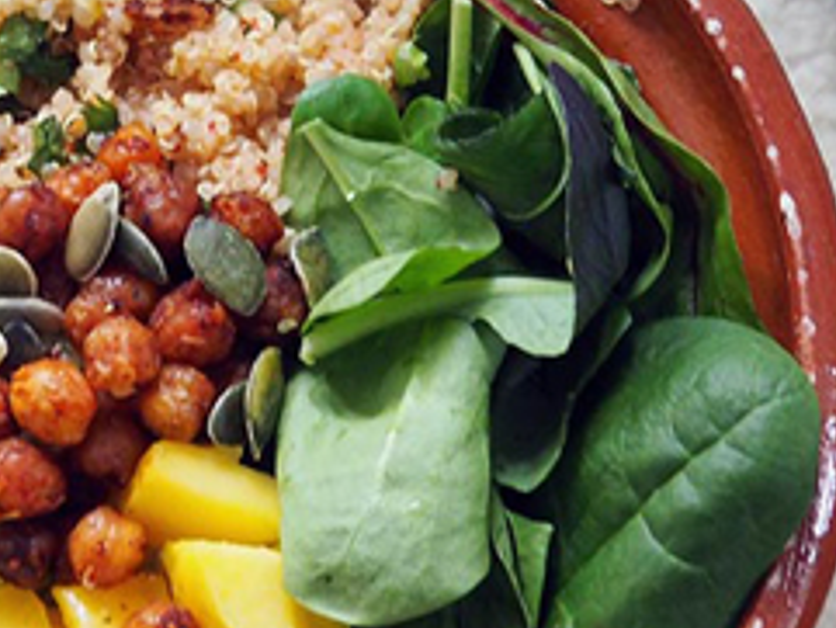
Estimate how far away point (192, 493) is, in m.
0.499
